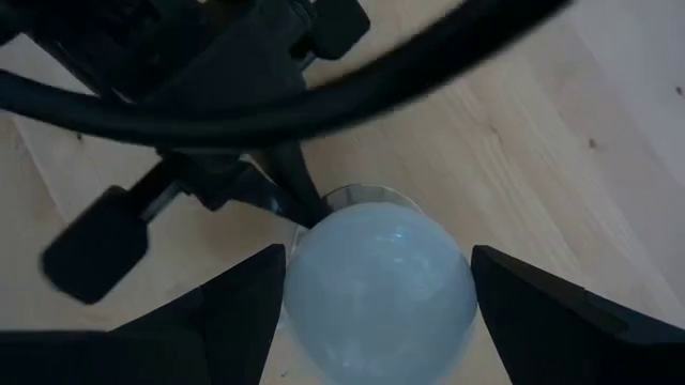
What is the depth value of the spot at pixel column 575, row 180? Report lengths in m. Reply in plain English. That's 0.237 meters.
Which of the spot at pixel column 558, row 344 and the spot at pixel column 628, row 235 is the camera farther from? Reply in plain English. The more distant is the spot at pixel column 628, row 235.
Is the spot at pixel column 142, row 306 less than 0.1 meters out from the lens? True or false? false
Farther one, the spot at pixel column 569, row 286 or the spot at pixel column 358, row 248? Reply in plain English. My answer is the spot at pixel column 358, row 248.
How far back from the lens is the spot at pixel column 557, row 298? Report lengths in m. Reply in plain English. That's 0.069 meters.
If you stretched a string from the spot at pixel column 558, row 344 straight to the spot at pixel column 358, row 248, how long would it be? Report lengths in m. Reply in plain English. Best guess: 0.053 meters.
